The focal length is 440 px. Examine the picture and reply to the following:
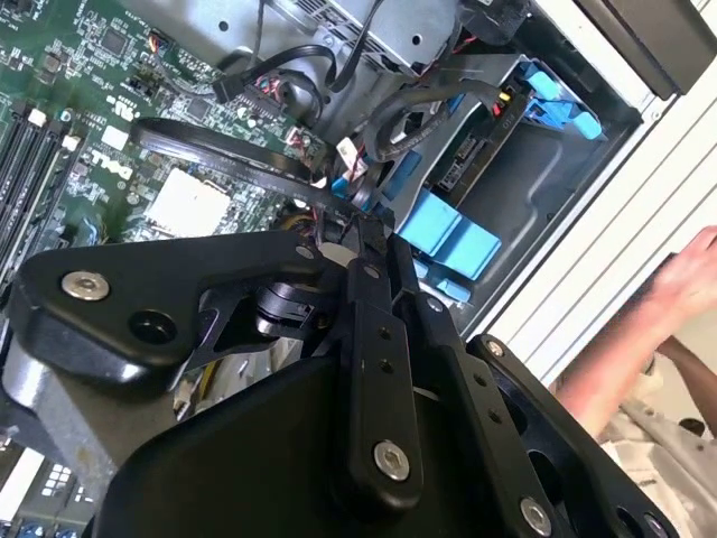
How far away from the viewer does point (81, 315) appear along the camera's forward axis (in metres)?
0.063

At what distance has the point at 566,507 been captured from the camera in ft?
0.281

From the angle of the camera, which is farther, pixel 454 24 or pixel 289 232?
pixel 454 24

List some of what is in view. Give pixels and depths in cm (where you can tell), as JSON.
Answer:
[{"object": "flat black wire", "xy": [225, 157]}, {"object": "green motherboard", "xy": [102, 67], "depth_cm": 27.2}]

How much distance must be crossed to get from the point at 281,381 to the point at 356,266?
47 mm

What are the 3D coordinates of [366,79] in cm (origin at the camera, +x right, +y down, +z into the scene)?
(0.7, -13.8, 32.4)

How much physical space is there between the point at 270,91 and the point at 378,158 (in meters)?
0.134

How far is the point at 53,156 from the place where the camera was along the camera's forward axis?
0.878 feet

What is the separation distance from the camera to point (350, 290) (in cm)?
10.7

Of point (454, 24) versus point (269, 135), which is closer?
point (454, 24)

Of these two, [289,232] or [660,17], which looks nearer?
[289,232]

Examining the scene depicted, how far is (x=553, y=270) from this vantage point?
448 mm

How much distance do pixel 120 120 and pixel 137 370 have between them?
0.278 meters

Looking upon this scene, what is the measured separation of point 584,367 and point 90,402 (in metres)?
0.561

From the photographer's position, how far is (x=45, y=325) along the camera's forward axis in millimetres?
62

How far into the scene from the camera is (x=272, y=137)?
0.312 meters

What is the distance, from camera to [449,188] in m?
0.219

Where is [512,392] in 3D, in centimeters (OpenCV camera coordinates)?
(3.7, 3.0, 10.6)
